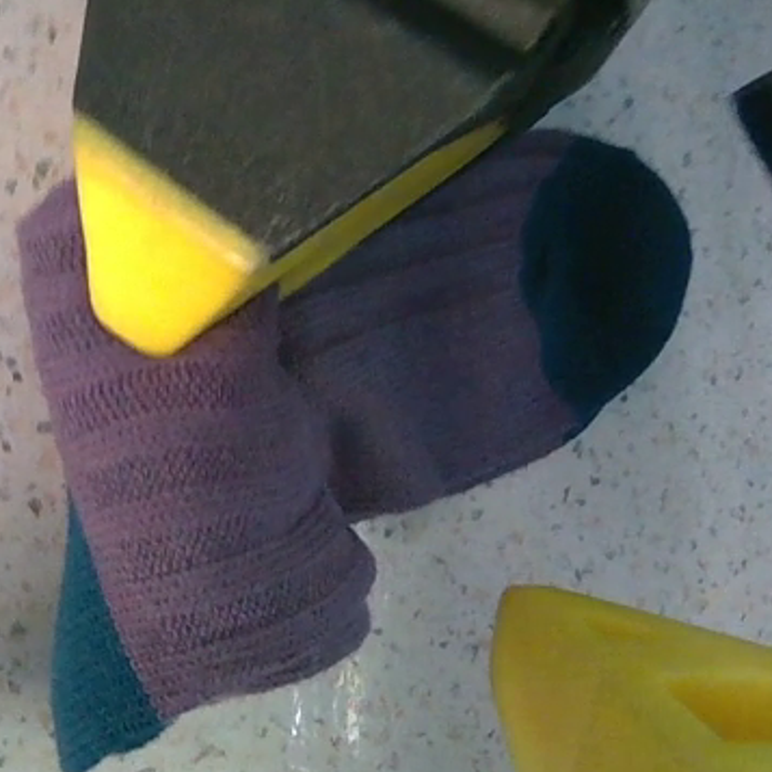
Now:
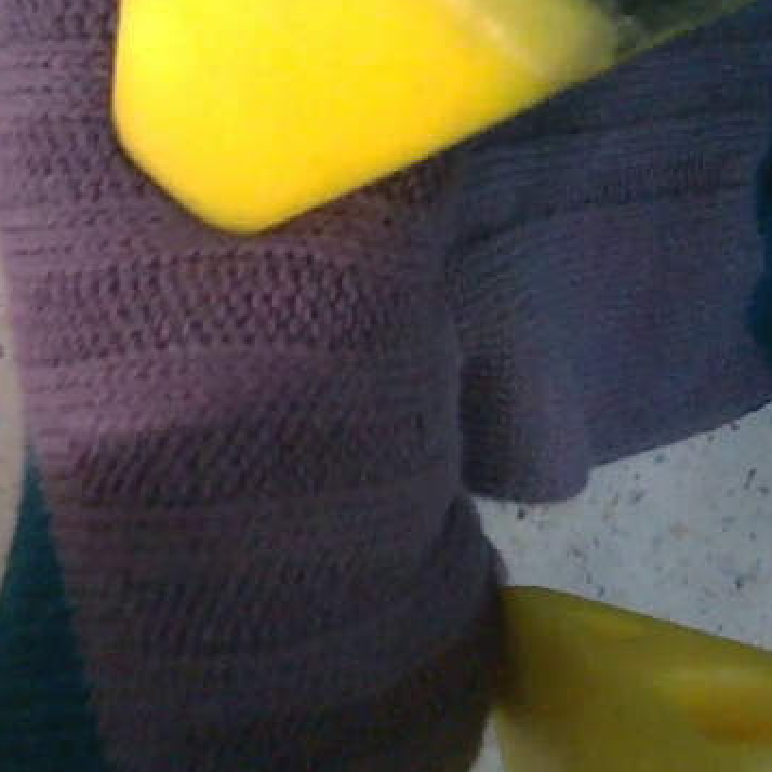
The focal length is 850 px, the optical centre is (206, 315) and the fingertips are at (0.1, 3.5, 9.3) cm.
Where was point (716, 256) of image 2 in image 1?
[504, 335]
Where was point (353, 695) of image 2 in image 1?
[245, 591]
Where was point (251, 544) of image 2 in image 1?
[180, 512]
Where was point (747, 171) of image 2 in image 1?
[510, 279]
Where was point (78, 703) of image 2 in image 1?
[104, 617]
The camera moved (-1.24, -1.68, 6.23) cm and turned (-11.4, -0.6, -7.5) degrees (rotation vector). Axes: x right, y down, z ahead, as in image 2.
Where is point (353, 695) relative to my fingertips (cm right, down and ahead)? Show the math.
Match in image 1: (245, 591)
Lens distortion: small
Without the rotation = (245, 591) rotated by (11.4, 0.6, 7.5) degrees = (228, 417)
Disparity in y = 417 − 695 = -278 px
Pixels from centre = 417 − 315 = 102 px
Depth = (focal length × move down − pixels from centre × move ahead) ÷ disparity = (850 × (-1.68) − 102 × 6.23) ÷ (-278) = (-1428 − 635.46) ÷ (-278) = -2063.46 ÷ (-278) = 7.4 cm
Right of the camera = (x − centre x) × depth ÷ focal length = (353 − 206) × 7.4 ÷ 850 = 1.3 cm
Down from the camera = (y − centre y) × depth ÷ focal length = (695 − 315) × 7.4 ÷ 850 = 3.3 cm
From the fingertips = (right, down, depth) − fingertips = (1.3, 3.3, 7.4) − (0.1, 3.5, 9.3) = (1.2, -0.2, -1.9) cm
Would closing now pinch that exact spot? yes
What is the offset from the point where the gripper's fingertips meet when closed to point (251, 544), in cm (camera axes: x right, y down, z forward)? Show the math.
Match in image 1: (180, 512)
Lens distortion: small
Without the rotation = (180, 512) rotated by (11.4, 0.6, 7.5) degrees = (176, 336)
Disparity in y = 336 − 544 = -208 px
Pixels from centre = 336 − 315 = 21 px
Depth = (focal length × move down − pixels from centre × move ahead) ÷ disparity = (850 × (-1.68) − 21 × 6.23) ÷ (-208) = (-1428 − 130.83) ÷ (-208) = -1558.83 ÷ (-208) = 7.5 cm
Right of the camera = (x − centre x) × depth ÷ focal length = (251 − 206) × 7.5 ÷ 850 = 0.4 cm
Down from the camera = (y − centre y) × depth ÷ focal length = (544 − 315) × 7.5 ÷ 850 = 2.0 cm
From the fingertips = (right, down, depth) − fingertips = (0.4, 2.0, 7.5) − (0.1, 3.5, 9.3) = (0.3, -1.5, -1.8) cm
Would closing now pinch that exact spot? no
